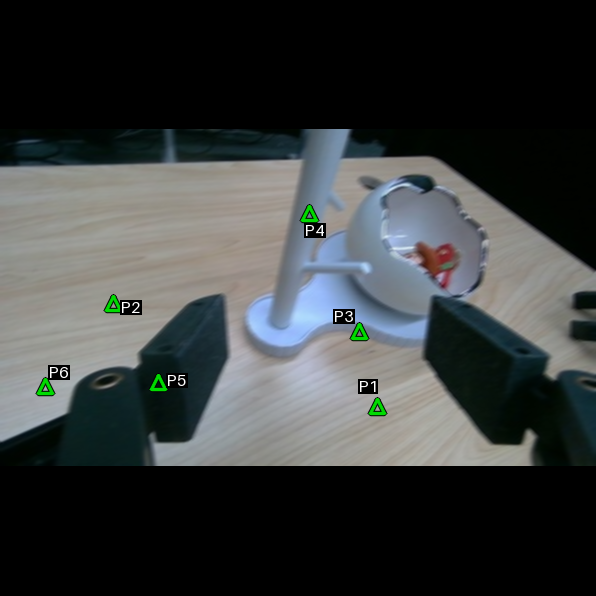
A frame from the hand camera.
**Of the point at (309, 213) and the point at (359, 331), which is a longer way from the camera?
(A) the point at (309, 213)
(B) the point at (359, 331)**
(B) the point at (359, 331)

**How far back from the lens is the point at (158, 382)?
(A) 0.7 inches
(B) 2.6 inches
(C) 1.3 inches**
(B) 2.6 inches

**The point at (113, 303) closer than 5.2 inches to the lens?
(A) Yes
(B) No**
(B) No

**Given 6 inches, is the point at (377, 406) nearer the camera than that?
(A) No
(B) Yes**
(A) No

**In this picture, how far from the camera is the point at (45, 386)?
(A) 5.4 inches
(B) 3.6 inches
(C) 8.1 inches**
(C) 8.1 inches

